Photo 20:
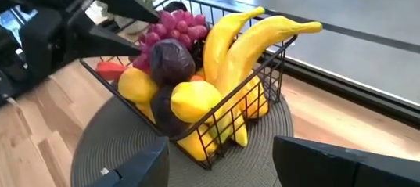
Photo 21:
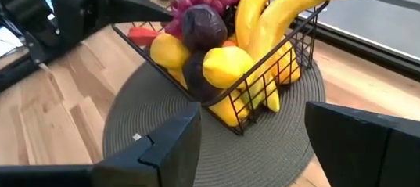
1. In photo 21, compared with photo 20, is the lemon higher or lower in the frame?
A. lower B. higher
B
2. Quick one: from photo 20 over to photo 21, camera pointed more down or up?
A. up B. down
B
